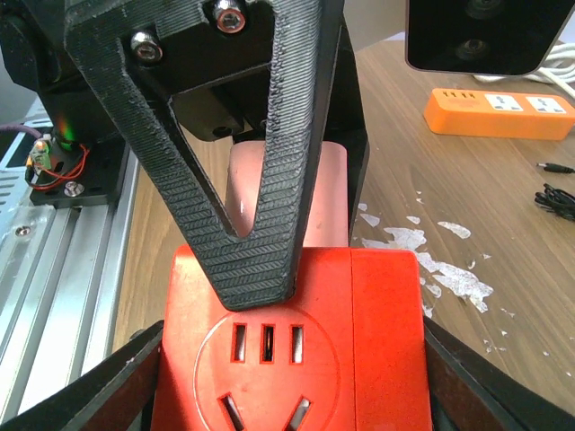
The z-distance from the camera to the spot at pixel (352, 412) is 2.8 inches.
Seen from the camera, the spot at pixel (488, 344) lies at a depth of 9.1 inches.
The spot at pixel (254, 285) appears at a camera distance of 3.0 inches.
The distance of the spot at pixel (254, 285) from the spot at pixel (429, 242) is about 9.7 inches.
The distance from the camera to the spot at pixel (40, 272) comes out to 10.0 inches.
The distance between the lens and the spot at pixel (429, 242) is 11.4 inches.
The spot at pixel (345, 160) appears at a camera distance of 4.8 inches.
